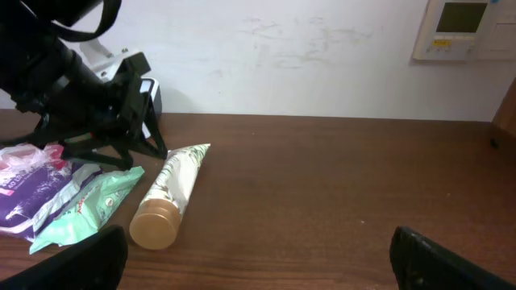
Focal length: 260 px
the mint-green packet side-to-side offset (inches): left 7.2
